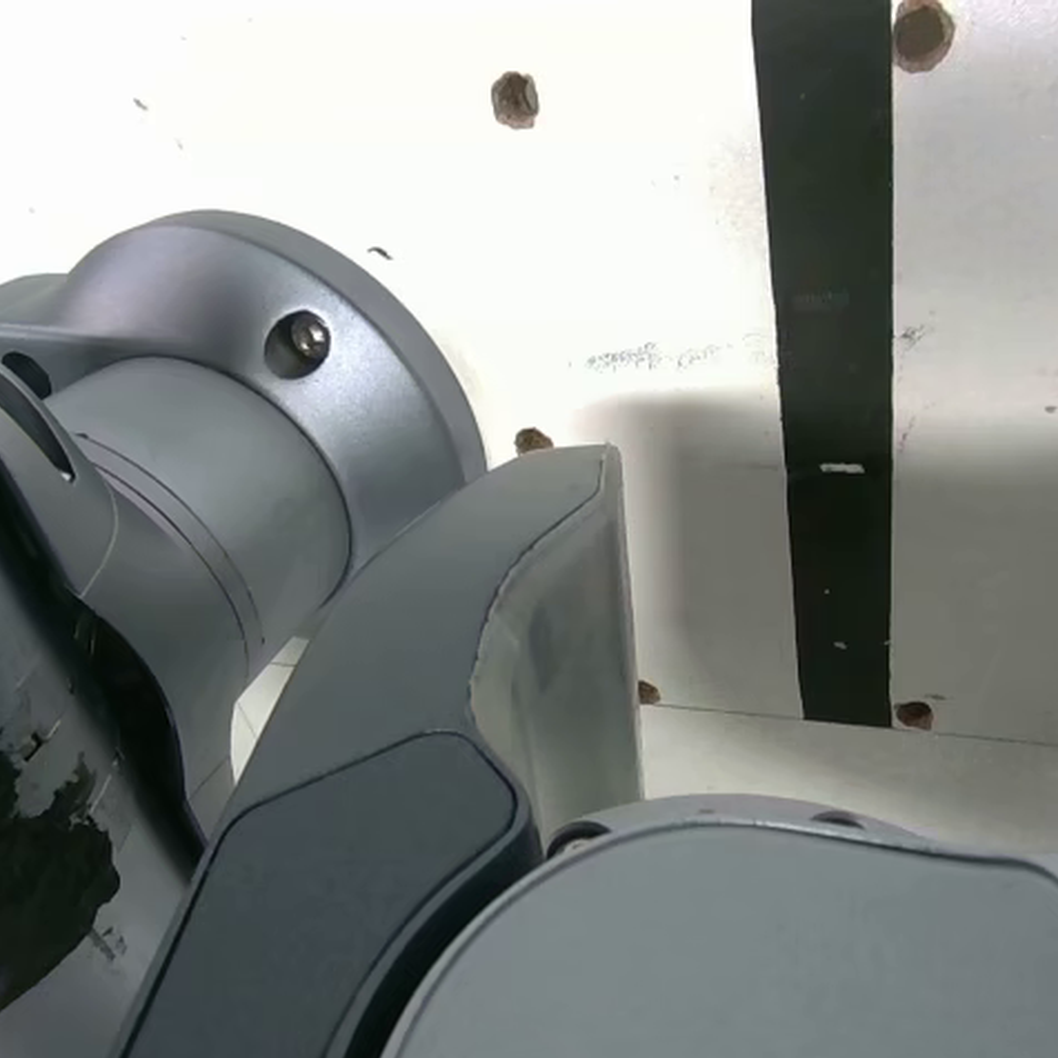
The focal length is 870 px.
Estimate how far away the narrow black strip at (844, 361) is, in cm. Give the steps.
Actual size ≈ 2.0 cm
Edge pixels: (779, 364), (892, 360)
Size in pixels = sqrt((892 - 779)^2 + (364 - 360)^2) = 113 px
Depth = focal length * actual size / size in pixels = 870 * 2.0 / 113 = 15.4 cm
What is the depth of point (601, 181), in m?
0.148
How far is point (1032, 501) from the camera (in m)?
0.158
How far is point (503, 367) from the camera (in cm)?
17.4
